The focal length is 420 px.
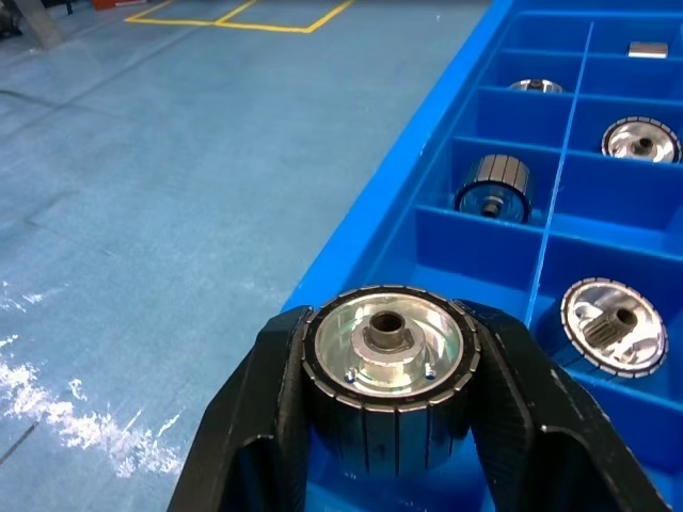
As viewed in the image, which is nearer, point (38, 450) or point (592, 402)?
point (592, 402)

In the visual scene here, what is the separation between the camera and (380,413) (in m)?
0.071

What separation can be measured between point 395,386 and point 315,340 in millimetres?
19

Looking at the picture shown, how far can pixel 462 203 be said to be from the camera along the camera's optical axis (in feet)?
0.621

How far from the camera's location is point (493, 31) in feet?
0.791

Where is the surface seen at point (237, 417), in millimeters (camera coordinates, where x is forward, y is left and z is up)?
(64, 16, -24)

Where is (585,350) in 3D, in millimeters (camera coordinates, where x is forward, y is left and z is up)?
(135, -79, -29)

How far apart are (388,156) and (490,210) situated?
0.177 feet

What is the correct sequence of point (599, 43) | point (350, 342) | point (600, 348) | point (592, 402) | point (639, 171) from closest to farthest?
point (592, 402) → point (350, 342) → point (600, 348) → point (639, 171) → point (599, 43)

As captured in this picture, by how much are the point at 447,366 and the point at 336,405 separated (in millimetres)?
22

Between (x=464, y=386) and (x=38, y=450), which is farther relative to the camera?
(x=38, y=450)

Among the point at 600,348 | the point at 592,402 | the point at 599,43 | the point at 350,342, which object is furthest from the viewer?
the point at 599,43

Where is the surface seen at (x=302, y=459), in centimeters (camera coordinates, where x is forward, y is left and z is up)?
(7.6, 0.7, -3.6)

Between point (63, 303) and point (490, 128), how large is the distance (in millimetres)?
248

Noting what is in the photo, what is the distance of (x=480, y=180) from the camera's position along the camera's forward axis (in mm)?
181

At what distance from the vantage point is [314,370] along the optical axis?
0.260 ft

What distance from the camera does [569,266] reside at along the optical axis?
161mm

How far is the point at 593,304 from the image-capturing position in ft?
0.480

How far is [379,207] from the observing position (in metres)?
0.146

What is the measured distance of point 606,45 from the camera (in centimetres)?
26.8

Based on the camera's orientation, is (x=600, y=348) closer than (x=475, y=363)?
No

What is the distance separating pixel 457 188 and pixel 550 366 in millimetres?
153

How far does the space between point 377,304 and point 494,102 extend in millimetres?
182
